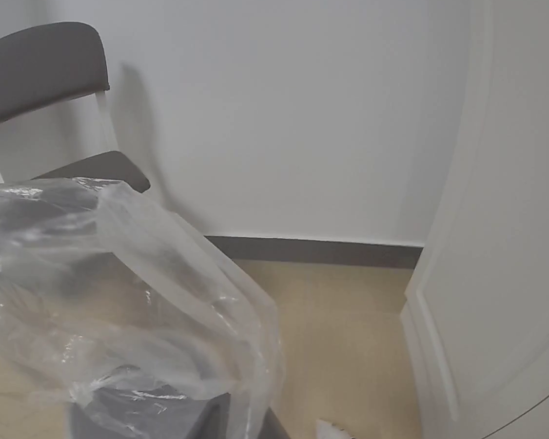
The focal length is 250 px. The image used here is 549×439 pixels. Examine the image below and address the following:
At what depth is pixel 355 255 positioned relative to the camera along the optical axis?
2.654 ft

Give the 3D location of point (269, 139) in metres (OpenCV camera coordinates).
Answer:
(-0.009, -0.212, 0.670)

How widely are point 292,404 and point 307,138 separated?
63.0 cm

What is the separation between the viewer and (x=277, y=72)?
588mm

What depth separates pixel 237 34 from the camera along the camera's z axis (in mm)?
545

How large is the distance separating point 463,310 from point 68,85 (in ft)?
3.026

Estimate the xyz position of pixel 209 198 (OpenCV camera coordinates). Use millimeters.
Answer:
(-196, -69, 766)

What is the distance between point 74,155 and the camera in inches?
27.83

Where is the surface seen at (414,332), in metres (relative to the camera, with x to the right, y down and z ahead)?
(0.346, 0.253, 0.536)

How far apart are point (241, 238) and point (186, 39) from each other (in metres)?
0.596

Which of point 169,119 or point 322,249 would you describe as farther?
point 322,249

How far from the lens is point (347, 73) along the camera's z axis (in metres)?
0.576

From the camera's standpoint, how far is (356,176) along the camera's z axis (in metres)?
0.698

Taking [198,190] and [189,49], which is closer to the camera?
[189,49]

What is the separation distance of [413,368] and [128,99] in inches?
40.16

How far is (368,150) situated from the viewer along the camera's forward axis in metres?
0.661

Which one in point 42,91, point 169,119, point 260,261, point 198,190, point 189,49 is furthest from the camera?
point 260,261

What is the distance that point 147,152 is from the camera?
702 millimetres

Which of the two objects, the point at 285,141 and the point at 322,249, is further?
the point at 322,249

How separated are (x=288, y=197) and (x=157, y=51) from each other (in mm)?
538

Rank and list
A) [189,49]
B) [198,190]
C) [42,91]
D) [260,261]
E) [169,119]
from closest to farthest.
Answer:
[42,91] → [189,49] → [169,119] → [198,190] → [260,261]

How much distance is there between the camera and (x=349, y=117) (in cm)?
62.7

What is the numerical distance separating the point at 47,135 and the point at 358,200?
0.974 m
